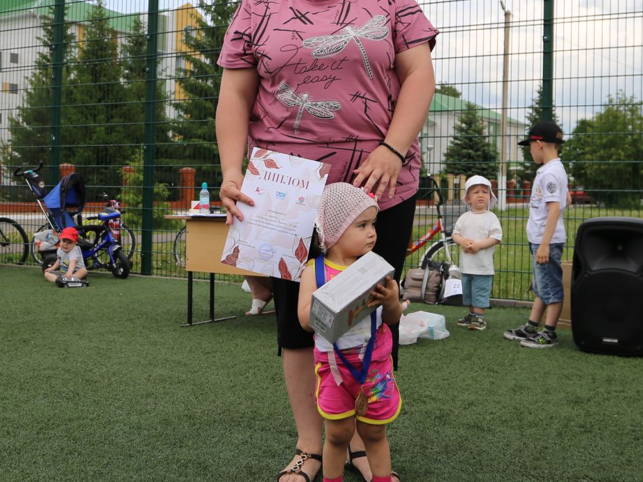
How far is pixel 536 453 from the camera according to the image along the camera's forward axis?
297 centimetres

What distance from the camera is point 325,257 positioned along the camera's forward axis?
7.57ft

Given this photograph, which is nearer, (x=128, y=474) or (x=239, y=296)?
(x=128, y=474)

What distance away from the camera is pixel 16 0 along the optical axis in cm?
932

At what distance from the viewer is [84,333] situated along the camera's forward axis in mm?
5147

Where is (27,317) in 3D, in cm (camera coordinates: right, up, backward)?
(-201, -52, -575)

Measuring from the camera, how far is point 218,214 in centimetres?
556

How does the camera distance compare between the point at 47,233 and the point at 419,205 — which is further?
the point at 47,233

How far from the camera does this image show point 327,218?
7.41ft

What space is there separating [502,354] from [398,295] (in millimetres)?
2672

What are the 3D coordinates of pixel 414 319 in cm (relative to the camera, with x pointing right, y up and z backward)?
(57, -48, -518)

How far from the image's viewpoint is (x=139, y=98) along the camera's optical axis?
879 centimetres

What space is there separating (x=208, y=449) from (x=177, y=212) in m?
5.56

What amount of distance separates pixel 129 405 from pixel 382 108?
182 centimetres

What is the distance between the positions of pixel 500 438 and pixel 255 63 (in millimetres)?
1663

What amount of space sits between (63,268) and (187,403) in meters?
4.86

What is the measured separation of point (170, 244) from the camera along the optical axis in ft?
28.5

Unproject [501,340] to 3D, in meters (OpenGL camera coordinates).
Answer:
(1.12, -0.62, -5.28)

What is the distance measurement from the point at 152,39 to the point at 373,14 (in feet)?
21.5

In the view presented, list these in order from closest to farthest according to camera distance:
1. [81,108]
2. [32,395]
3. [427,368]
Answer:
1. [32,395]
2. [427,368]
3. [81,108]

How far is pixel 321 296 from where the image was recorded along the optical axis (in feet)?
6.84

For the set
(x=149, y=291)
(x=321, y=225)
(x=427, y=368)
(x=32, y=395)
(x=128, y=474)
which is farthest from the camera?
(x=149, y=291)

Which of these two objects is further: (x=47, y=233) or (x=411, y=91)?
(x=47, y=233)
